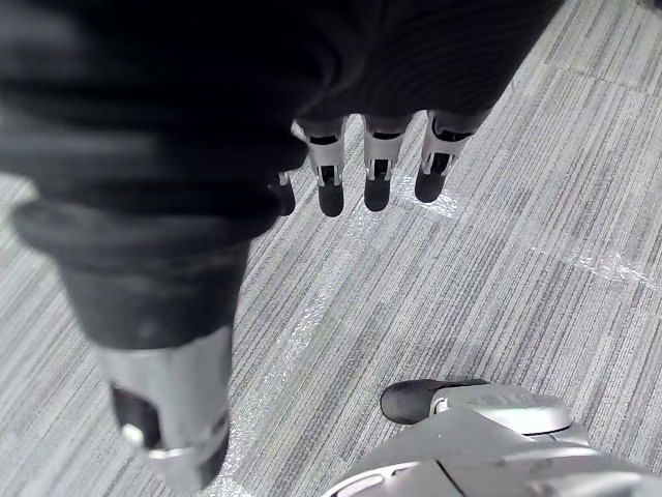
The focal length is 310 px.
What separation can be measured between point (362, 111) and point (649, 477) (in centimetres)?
28.9

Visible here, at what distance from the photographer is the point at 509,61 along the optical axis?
7.3 cm

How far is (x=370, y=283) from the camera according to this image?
0.598 m

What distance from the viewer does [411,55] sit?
6.8cm

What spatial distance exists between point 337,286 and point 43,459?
71.1cm

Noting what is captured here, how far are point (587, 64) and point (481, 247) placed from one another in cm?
49.8

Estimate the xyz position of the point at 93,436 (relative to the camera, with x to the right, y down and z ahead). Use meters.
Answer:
(-0.465, 0.356, 0.627)

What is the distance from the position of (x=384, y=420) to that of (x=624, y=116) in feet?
2.500

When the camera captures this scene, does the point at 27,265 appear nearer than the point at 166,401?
No

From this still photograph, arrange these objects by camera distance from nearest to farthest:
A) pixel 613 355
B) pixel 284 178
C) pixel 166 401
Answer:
pixel 166 401, pixel 284 178, pixel 613 355

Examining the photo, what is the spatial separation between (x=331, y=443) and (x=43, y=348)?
697 mm

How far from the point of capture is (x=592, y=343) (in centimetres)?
51.1

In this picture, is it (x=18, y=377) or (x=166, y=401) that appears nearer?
(x=166, y=401)

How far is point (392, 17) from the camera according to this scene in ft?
0.192

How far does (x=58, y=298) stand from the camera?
75.3 centimetres

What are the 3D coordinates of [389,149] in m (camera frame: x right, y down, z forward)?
(0.031, -0.052, 0.146)

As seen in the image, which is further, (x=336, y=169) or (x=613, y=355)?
(x=613, y=355)

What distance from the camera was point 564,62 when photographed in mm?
677

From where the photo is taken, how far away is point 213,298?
6.3 centimetres

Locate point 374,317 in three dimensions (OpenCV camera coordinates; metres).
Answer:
(0.096, 0.105, 0.578)

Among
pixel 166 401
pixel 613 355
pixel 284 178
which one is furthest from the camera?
pixel 613 355

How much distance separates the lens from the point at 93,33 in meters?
0.038

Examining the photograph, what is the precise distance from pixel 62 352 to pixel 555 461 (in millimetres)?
901
